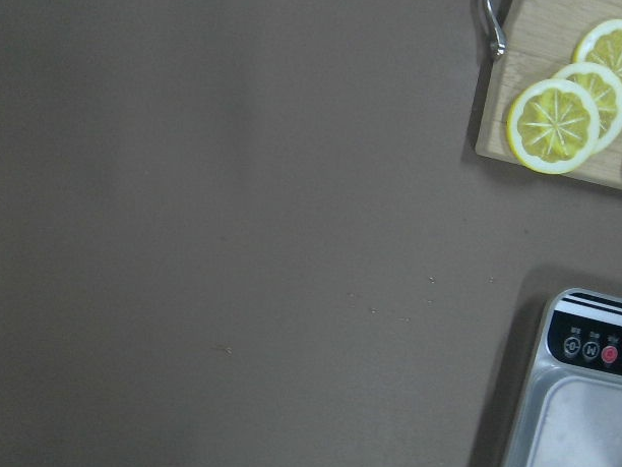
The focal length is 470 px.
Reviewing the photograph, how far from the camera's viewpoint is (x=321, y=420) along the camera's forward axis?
1.034 feet

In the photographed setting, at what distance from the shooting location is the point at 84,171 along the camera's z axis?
281 mm

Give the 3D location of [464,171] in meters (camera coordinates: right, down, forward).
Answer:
(0.102, -0.041, 0.312)

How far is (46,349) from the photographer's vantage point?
0.942 ft

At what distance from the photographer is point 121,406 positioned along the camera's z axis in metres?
0.30

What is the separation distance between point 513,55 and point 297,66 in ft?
0.44

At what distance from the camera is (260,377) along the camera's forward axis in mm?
307

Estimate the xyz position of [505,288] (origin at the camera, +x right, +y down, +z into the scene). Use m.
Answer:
(0.134, 0.038, 0.323)

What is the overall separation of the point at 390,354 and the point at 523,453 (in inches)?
4.04

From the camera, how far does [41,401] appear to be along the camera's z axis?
11.39 inches

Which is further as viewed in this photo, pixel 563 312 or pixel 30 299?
pixel 563 312

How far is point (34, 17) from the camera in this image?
0.27 m

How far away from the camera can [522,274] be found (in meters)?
0.32

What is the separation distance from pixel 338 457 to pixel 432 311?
11.7 centimetres

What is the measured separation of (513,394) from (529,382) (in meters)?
0.03

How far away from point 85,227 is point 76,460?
14.7 cm

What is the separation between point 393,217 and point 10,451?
280 mm

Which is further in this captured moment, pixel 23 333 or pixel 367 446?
pixel 367 446

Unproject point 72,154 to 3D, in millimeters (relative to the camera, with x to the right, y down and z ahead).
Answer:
(-140, -47, 279)

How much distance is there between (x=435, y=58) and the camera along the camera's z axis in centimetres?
30.2

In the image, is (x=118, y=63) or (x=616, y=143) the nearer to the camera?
(x=118, y=63)
